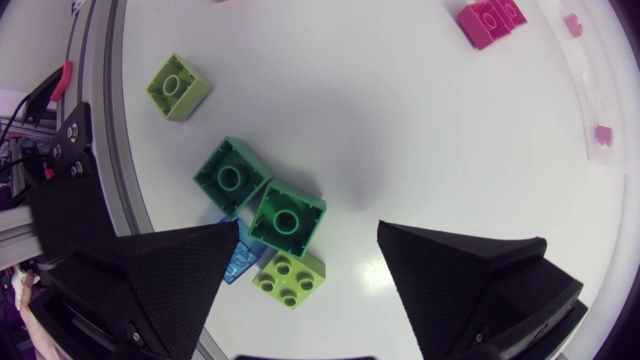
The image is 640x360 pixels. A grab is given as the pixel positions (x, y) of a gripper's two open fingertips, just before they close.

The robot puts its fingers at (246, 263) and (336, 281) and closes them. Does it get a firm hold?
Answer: No

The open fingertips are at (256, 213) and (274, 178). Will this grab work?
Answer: No

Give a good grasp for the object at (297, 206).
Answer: [[252, 240], [307, 166]]

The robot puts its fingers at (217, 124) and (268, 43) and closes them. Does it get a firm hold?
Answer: No

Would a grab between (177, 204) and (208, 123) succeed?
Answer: No

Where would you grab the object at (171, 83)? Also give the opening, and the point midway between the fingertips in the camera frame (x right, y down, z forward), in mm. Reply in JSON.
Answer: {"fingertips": [[165, 129], [204, 51]], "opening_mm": 59, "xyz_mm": [-85, -52, 129]}

